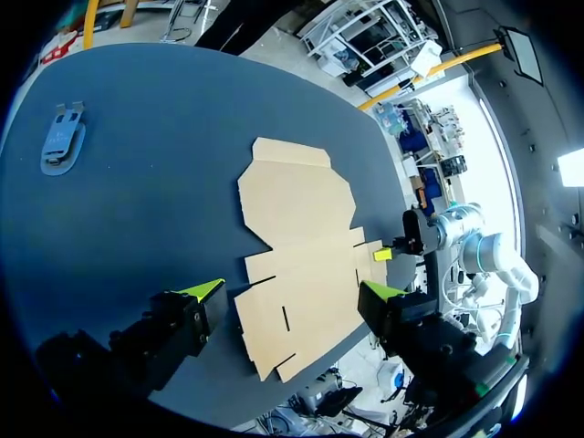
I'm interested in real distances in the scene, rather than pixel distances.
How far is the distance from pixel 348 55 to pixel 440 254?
3017 mm

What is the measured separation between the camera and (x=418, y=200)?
355.3cm

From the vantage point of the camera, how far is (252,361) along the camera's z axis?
205mm

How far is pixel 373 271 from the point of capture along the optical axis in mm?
423

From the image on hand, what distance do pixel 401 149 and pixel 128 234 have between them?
14.998 feet

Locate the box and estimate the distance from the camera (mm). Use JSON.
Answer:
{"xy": [301, 247], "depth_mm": 302}

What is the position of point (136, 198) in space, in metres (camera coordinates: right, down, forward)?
(-0.181, -0.018, 0.167)

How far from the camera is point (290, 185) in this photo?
1.039 feet

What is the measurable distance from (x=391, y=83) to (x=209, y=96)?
4.071m

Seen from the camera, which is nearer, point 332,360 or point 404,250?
point 332,360

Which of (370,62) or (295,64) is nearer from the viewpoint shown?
(295,64)

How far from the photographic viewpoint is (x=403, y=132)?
3574 mm

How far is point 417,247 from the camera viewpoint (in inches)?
14.60

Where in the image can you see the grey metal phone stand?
(63,140)

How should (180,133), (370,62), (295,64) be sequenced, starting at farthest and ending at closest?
1. (370,62)
2. (295,64)
3. (180,133)

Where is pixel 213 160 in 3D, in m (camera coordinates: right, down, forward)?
(-0.109, -0.074, 0.242)

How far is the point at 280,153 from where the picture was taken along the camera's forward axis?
0.318 metres

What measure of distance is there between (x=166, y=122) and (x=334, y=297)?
39.6 cm

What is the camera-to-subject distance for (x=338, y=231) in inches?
14.52
